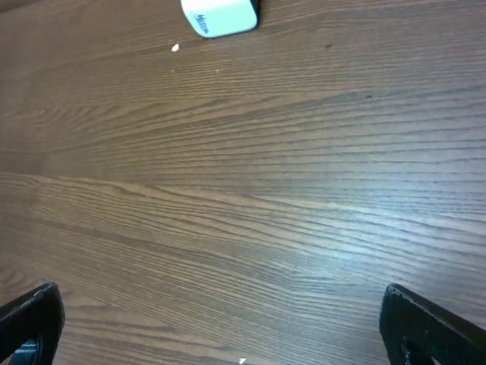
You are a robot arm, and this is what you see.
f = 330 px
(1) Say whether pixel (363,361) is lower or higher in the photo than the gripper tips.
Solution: Pixel (363,361) is lower in the photo.
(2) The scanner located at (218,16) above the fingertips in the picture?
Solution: Yes.
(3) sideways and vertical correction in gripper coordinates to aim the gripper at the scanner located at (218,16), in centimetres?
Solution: Go 0.5 centimetres left and 8.8 centimetres up.
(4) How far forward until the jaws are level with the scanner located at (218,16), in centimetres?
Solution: Something like 38.8 centimetres.
